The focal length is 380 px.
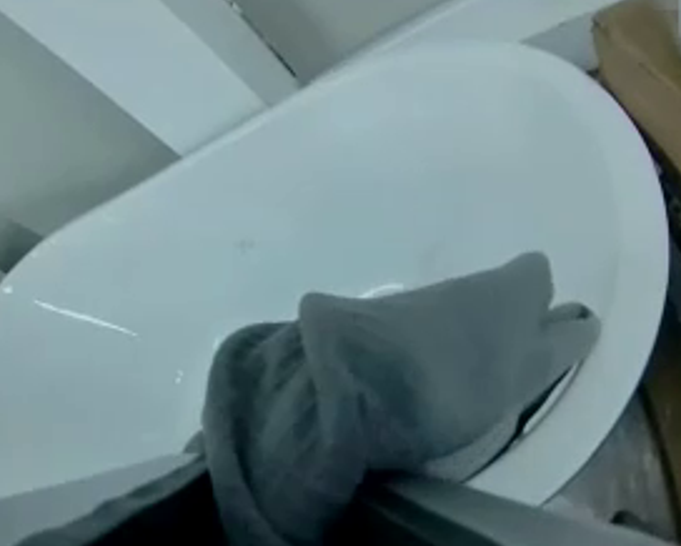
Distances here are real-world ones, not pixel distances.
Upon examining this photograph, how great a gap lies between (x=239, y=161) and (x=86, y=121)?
1.566 feet

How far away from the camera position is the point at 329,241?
0.767 meters

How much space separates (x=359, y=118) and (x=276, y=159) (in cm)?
16.3

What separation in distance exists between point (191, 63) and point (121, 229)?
1.442 feet

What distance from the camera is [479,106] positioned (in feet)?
1.470

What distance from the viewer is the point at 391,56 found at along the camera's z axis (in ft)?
1.600

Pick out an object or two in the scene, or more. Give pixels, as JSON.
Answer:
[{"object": "cloth", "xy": [379, 371]}]

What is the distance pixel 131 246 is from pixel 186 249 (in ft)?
0.484

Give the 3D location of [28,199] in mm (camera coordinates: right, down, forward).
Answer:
(-987, -242, 942)

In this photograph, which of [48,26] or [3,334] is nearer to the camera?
[48,26]

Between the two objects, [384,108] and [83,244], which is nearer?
[384,108]

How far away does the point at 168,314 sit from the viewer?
93.4 centimetres

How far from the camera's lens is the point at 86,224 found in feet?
2.561

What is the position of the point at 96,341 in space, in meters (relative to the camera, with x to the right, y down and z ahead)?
(-0.660, 0.195, 0.886)

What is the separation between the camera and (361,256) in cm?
78.6

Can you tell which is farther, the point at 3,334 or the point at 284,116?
the point at 3,334

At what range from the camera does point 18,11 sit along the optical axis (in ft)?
1.299

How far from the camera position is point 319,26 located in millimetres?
659
